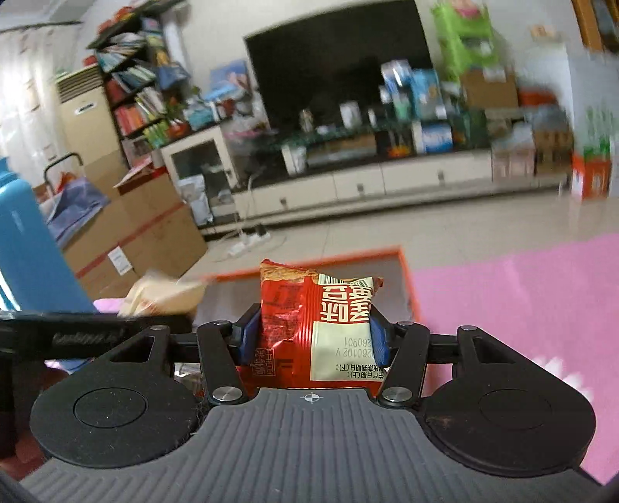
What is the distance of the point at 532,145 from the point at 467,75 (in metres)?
0.48

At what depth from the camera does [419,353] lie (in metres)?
0.07

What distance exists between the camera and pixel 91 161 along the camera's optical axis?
1.69m

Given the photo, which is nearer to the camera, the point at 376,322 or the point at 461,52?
the point at 376,322

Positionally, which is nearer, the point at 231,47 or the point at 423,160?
the point at 423,160

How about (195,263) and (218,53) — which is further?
(218,53)

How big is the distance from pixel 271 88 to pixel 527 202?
1.55 m

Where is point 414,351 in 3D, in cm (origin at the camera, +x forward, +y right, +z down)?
(7.6, 2.9, 3.2)

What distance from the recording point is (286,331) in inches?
4.66

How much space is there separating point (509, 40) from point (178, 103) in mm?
2337

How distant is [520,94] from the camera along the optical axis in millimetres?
1089

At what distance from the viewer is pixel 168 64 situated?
1588mm

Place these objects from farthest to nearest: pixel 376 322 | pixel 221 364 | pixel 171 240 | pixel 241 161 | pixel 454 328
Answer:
pixel 241 161
pixel 171 240
pixel 454 328
pixel 376 322
pixel 221 364

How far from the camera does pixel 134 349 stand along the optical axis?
2.85 inches

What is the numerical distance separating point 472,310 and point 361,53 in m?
1.50

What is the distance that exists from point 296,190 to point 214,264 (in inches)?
22.58

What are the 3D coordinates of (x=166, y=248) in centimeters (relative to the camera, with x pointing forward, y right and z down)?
(138.8, -78.8, 3.1)

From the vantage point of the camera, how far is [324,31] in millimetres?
1278

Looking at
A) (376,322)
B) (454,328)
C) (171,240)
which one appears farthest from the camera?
(171,240)

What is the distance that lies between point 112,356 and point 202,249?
162.9cm

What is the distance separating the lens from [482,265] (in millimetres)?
334

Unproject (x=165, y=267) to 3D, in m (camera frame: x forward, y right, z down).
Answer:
(1.369, -0.790, 0.128)

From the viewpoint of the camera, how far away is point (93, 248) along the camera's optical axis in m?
1.06
